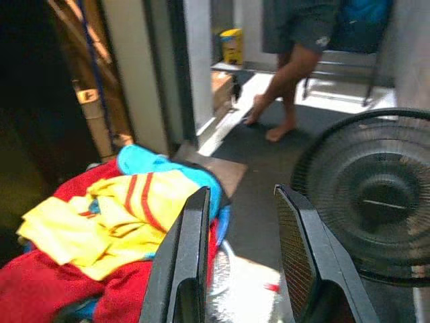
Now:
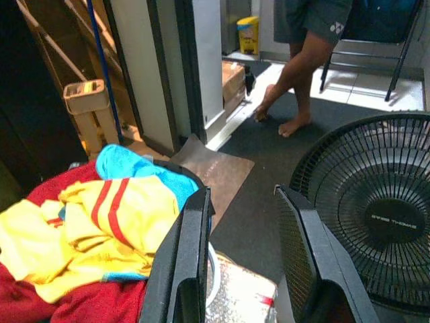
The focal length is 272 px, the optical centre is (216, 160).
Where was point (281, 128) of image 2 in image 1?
[269, 133]
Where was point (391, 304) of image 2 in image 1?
[384, 277]
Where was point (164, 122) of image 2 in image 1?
[160, 129]
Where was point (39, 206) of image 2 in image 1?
[67, 202]
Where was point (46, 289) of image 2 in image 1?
[91, 270]
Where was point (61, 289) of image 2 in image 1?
[106, 269]
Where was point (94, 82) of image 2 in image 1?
[86, 92]
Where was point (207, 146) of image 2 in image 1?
[199, 152]
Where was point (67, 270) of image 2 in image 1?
[106, 254]
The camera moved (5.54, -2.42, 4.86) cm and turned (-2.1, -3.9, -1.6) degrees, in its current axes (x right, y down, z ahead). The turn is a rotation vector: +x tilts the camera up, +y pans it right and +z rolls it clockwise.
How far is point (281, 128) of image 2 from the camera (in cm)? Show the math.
In image 1: (269, 133)
Lens distortion: small
Without the rotation = (269, 133) rotated by (2.1, 3.9, 1.6) degrees = (290, 124)
Shift in x = 290 - 281 = 9 px, too small to triangulate
Depth ~ 133.5 cm
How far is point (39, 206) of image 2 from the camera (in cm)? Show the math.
In image 1: (67, 202)
Lens distortion: small
Without the rotation = (67, 202) rotated by (2.1, 3.9, 1.6) degrees = (90, 187)
Shift in x = 90 - 39 = 51 px
Pixels from centre = 90 - 216 = -126 px
Depth = (focal length * move right - pixels from centre * move ahead) / shift = (272 * 5.54 - (-126) * 4.86) / 51 = (1506.88 - (-612.36)) / 51 = 2119.24 / 51 = 41.6 cm
